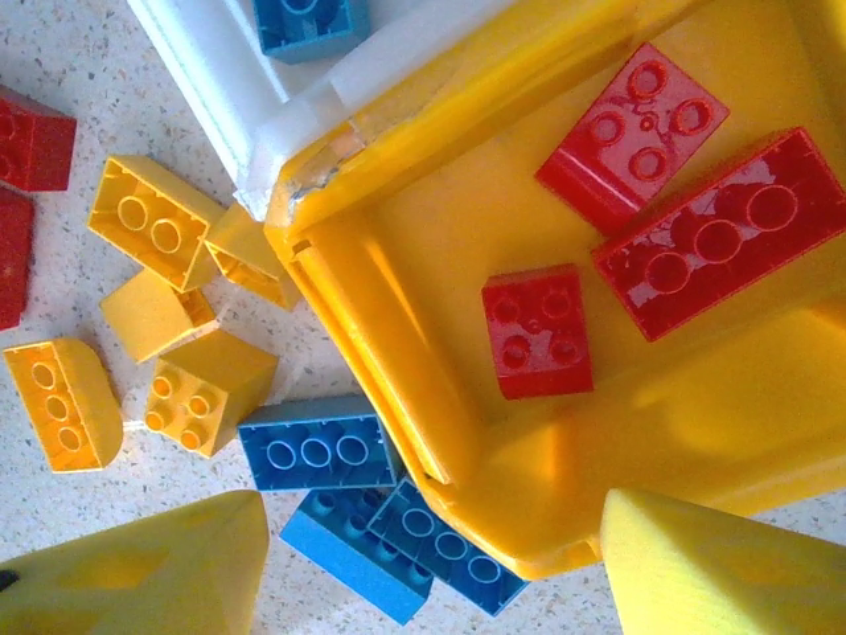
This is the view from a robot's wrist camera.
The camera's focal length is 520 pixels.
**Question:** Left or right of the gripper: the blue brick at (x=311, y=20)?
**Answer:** Left

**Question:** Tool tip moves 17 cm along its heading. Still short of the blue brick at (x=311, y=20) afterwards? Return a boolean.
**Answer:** False

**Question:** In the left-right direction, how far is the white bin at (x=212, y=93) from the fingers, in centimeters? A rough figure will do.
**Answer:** Left by 7 cm

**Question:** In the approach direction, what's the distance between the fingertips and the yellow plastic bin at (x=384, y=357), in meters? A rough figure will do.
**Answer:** ~0.08 m

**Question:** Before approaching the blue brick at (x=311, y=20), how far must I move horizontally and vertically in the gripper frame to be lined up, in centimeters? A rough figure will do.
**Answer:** Left by 4 cm, up by 9 cm

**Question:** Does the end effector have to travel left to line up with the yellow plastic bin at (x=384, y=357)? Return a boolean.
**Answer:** True

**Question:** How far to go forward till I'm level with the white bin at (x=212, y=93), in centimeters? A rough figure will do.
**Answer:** ~10 cm

